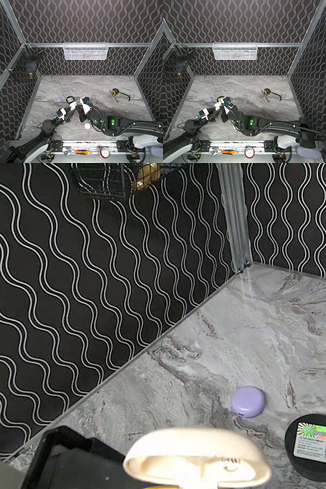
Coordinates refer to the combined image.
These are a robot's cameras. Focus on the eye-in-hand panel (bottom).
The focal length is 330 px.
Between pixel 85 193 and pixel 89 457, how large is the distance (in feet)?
1.659

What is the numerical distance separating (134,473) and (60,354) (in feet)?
1.748

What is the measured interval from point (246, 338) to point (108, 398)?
27.0 centimetres

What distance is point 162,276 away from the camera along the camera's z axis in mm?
733

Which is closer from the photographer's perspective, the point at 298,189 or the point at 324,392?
the point at 324,392

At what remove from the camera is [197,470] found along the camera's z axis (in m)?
0.116

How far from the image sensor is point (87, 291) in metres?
0.629

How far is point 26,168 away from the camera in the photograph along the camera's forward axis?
20.43 inches

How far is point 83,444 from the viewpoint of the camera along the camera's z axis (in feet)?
0.591

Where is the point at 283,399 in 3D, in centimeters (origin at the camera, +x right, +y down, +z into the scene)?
(18.3, 10.3, 47.4)

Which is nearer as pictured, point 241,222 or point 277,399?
point 277,399

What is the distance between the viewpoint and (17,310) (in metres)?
0.560

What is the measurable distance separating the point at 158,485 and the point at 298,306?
584 millimetres

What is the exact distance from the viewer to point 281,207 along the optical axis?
0.722 metres

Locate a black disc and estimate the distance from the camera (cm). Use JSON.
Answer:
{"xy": [319, 447], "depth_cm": 37.7}

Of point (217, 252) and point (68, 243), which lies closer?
point (68, 243)

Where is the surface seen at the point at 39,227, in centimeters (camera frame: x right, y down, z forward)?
(-18.5, -13.8, 55.1)

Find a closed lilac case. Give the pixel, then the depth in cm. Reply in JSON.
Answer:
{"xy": [249, 401], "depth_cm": 47.2}

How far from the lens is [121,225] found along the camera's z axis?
640 millimetres
